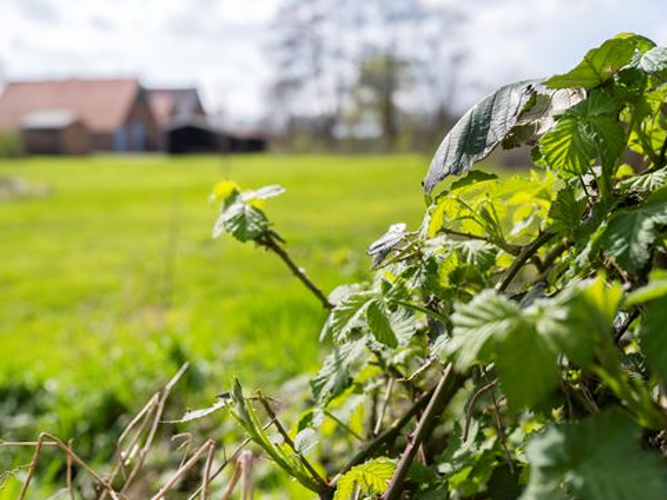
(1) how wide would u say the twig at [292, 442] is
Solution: 0.004m
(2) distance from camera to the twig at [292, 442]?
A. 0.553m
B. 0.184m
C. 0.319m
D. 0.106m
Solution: A
